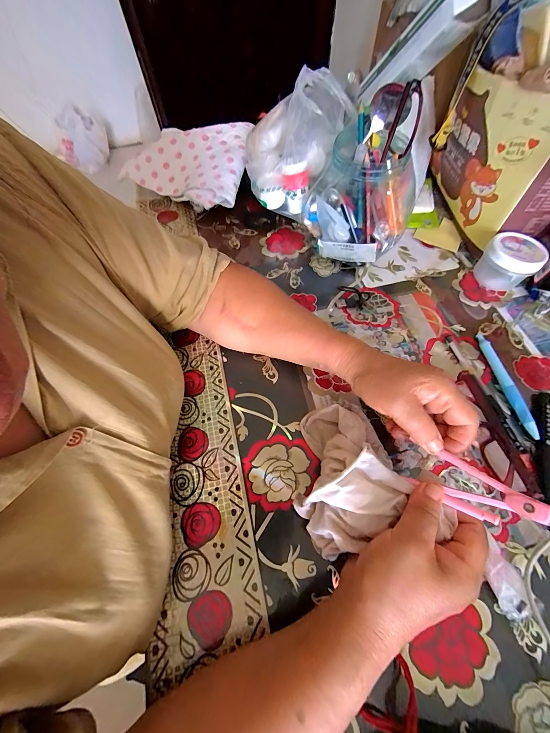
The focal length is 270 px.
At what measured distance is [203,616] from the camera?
0.229m

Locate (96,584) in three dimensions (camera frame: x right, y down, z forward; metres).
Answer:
(-0.113, 0.138, 0.173)

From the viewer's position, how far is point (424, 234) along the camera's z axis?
44.2 centimetres

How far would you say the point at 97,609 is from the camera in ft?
0.559

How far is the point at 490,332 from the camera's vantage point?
0.355 m

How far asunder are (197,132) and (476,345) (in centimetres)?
55.3

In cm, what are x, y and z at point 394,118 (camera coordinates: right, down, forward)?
(12.8, -26.5, 29.2)

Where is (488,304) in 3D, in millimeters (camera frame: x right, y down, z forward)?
(290, -84, 372)

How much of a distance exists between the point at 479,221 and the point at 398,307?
17.7cm

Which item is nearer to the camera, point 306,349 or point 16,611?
point 16,611

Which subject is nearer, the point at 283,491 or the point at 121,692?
the point at 283,491

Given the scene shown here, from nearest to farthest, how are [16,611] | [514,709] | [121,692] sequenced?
1. [16,611]
2. [514,709]
3. [121,692]

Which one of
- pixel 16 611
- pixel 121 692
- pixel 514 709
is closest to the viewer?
pixel 16 611

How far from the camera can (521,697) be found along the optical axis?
0.202 meters

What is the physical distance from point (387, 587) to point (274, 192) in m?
0.466

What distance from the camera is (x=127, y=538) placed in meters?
0.192

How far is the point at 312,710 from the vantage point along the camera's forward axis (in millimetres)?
156

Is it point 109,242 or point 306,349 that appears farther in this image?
point 306,349

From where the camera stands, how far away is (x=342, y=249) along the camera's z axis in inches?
15.50

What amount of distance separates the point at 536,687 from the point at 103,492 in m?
0.349

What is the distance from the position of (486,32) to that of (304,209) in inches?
10.19

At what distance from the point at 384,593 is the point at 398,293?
344 millimetres

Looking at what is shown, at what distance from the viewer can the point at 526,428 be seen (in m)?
0.291
